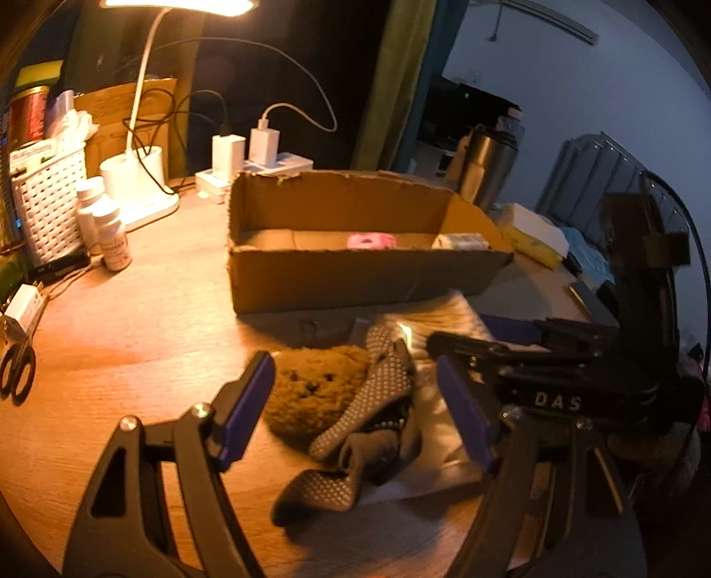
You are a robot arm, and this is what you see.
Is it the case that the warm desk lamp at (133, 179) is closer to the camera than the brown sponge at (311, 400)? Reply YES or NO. NO
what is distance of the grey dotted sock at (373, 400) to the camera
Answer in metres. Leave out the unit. 0.12
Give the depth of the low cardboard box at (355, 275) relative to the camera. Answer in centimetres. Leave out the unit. 19
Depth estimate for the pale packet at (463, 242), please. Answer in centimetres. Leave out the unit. 25
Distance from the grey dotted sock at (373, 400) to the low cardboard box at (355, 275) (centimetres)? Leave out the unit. 9
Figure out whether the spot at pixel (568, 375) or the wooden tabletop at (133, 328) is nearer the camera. spot at pixel (568, 375)
